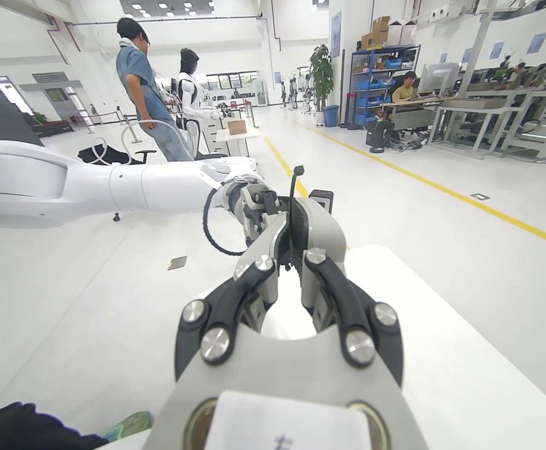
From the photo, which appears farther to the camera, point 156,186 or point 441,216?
point 441,216

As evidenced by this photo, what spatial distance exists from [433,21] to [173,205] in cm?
648.3

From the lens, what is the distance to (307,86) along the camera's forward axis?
19.988ft

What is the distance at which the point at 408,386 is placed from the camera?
33.1 cm

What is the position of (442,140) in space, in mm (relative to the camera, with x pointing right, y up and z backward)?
(2819, 1285, -3508)

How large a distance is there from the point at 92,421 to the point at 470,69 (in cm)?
544.1

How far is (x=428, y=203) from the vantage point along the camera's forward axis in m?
1.97

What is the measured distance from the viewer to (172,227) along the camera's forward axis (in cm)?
200.2

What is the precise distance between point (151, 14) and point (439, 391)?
26.790 feet

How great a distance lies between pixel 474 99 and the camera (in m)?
2.83

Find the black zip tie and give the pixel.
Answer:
(291, 201)

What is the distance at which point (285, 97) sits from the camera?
21.532 feet

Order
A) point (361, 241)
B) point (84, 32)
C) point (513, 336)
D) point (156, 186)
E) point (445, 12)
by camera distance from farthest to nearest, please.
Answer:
point (84, 32), point (445, 12), point (361, 241), point (513, 336), point (156, 186)

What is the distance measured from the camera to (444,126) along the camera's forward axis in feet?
11.42

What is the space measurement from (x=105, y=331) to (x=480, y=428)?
1.71m

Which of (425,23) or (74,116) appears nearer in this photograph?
(425,23)

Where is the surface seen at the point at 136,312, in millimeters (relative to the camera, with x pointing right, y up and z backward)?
(-1003, -673, -1245)

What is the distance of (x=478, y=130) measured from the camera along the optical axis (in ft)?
10.02
